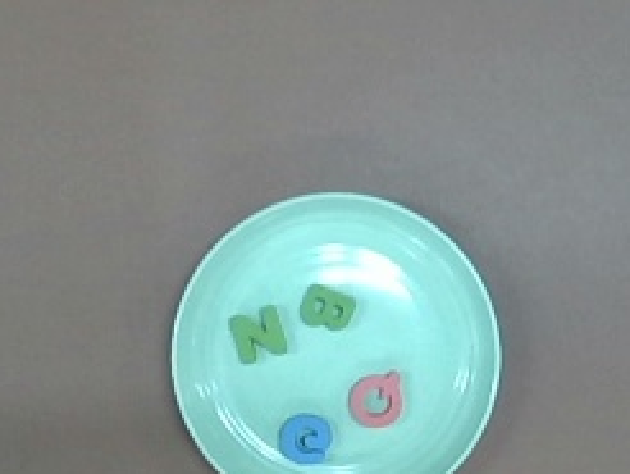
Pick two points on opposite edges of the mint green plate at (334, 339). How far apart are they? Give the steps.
True span ≈ 19.9 cm
Edges: (172, 356), (500, 356)
Apparent span = 500 − 172 = 328 px
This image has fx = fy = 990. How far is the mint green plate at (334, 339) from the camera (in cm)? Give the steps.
Depth = focal length × true span ÷ apparent span = 990 × 19.9 ÷ 328 = 60.1 cm
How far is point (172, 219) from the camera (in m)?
0.62
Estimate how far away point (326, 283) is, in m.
0.62
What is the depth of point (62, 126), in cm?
62.3
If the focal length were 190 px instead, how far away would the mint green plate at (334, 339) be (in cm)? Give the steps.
Depth = focal length × true span ÷ apparent span = 190 × 19.9 ÷ 328 = 11.5 cm
